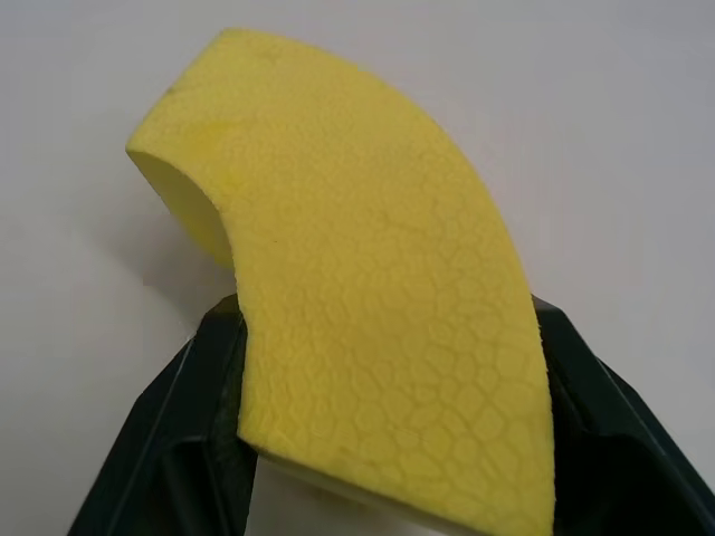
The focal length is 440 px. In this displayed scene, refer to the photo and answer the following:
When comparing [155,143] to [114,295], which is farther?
[114,295]

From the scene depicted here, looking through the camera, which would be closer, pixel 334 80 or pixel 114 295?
pixel 334 80

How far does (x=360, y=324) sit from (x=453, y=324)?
13 millimetres

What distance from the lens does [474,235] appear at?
6.9cm

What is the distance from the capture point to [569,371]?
6.1 cm

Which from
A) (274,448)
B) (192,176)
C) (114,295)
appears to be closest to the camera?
(274,448)

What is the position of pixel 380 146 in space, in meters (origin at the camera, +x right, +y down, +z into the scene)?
(0.005, -0.021, 0.078)

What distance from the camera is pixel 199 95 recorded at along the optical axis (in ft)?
0.288

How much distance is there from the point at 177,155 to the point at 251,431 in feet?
0.170

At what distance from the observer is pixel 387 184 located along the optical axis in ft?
0.243

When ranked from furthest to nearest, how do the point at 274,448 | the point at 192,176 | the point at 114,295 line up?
the point at 114,295, the point at 192,176, the point at 274,448

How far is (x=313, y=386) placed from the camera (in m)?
0.061

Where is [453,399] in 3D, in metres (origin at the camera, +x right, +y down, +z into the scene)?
(0.014, 0.018, 0.059)

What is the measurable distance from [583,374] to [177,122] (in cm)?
8.3

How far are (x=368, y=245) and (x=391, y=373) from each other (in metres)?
0.020

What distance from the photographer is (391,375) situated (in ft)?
0.199

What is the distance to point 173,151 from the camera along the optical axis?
82mm

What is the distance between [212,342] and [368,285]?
0.080ft

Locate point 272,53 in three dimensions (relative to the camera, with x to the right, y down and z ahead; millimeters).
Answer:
(-16, -45, 91)

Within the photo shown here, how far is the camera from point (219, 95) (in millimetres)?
87

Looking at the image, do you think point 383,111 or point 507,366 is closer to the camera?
point 507,366

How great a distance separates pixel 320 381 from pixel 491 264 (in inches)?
1.20

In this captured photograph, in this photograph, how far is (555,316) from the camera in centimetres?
7.0
